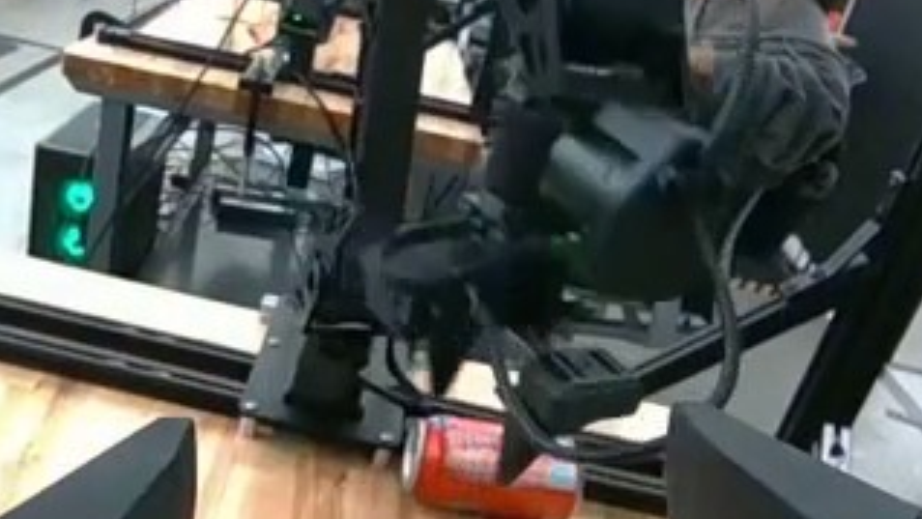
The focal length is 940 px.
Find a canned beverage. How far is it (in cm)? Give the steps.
Pixel: (450, 453)
Edge pixels: (404, 452), (581, 486)
Apparent span = √((581 - 404)² + (486 - 452)²) = 180 px
Real span ≈ 12.9 cm
Distance from the camera = focal length · real span / apparent span = 940 · 12.9 / 180 = 67.4 cm
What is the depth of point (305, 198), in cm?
286.1
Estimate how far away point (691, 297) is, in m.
0.417
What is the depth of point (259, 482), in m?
0.678
